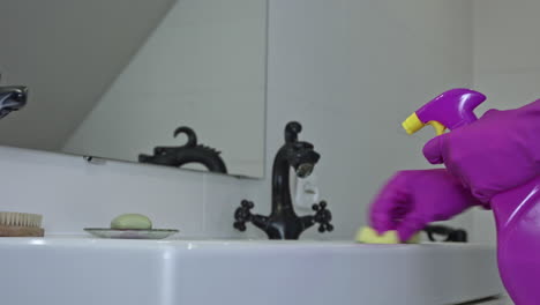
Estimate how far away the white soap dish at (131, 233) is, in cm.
82.4
